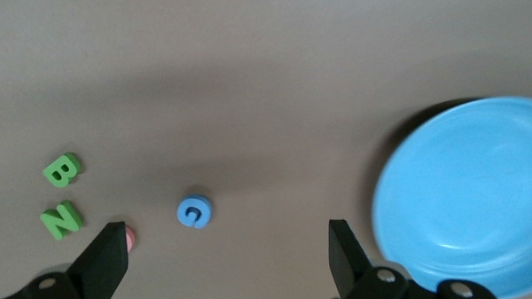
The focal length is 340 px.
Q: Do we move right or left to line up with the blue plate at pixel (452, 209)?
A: Right
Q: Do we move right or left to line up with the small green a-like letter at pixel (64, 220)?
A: Left
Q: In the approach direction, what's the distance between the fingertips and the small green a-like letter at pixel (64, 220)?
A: 6.5 in
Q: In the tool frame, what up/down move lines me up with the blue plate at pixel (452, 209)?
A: Down 2.4 in
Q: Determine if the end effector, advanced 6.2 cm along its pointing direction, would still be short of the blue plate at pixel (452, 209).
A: Yes
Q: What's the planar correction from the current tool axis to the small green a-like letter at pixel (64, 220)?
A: Left 6.7 in and down 3.0 in
